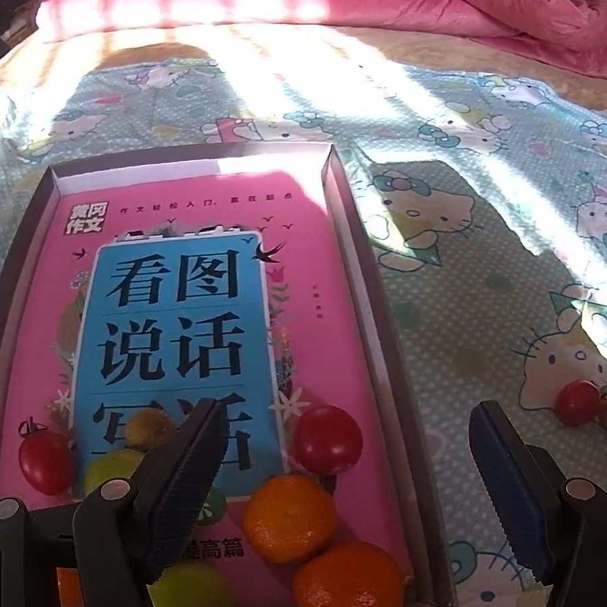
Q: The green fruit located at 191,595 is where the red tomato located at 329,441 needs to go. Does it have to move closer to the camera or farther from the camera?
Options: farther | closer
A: closer
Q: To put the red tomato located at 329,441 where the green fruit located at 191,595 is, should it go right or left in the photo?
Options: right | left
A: left
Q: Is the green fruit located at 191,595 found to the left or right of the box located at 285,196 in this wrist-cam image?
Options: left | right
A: left
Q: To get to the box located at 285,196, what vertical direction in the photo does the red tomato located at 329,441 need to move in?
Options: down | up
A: up
